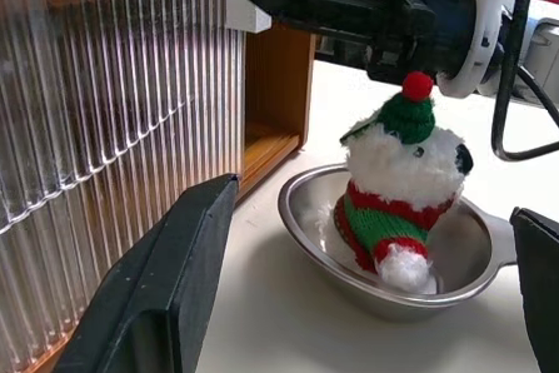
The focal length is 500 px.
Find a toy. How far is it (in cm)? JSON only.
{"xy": [410, 164], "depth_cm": 25.0}
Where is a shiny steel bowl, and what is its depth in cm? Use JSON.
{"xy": [470, 242], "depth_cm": 30.5}
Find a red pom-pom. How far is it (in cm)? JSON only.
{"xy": [418, 85], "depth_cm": 22.2}
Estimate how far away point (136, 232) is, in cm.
23.7
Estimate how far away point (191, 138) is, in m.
0.262
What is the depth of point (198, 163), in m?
0.275
